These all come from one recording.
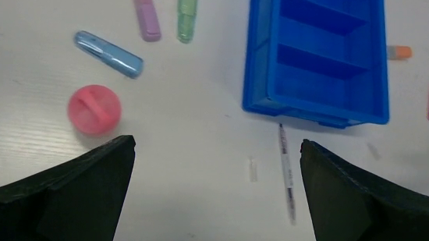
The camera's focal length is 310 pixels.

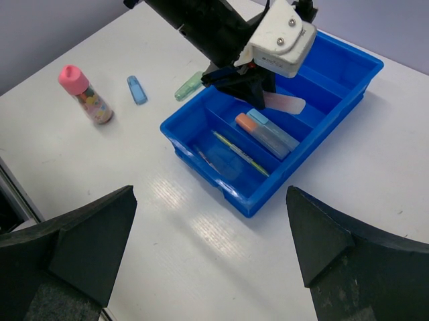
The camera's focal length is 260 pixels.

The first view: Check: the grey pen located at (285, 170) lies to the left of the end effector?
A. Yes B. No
B
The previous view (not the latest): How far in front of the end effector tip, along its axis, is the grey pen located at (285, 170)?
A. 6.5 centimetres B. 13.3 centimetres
B
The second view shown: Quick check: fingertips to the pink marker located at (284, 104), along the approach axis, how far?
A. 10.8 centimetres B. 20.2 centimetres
B
